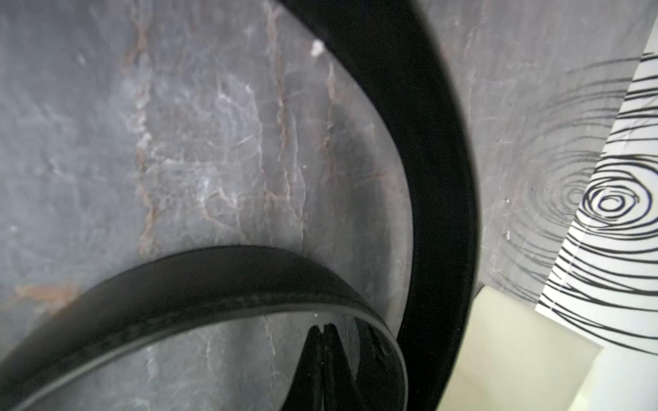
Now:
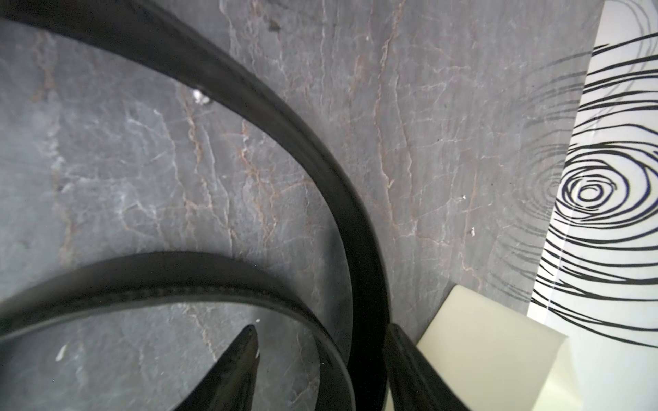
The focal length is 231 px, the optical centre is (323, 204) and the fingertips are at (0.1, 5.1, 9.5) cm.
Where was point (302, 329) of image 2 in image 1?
[352, 325]
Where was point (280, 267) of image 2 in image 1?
[342, 264]
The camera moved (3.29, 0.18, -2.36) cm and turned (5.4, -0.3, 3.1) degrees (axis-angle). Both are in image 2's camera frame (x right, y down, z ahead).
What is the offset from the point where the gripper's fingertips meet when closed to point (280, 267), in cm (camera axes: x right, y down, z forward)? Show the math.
Match in image 1: (342, 264)
Lens distortion: small
Without the rotation = (342, 264) rotated by (-5.4, 0.3, -3.1) degrees = (348, 287)
Parallax in x = 348 - 280 = 68 px
Pixels from centre = 348 - 323 = 25 px
Depth = (focal length * move right - pixels from centre * move ahead) / parallax = (231 * 3.29 - 25 * (-2.36)) / 68 = (759.99 - (-59)) / 68 = 818.99 / 68 = 12.0 cm
Right of the camera ~ -2.2 cm
Down from the camera ~ 3.0 cm
Offset = (right, down, depth) - fingertips = (-2.2, 3.0, 12.0) - (0.1, 5.1, 9.5) = (-2.3, -2.1, 2.5) cm
Between the fingers? no
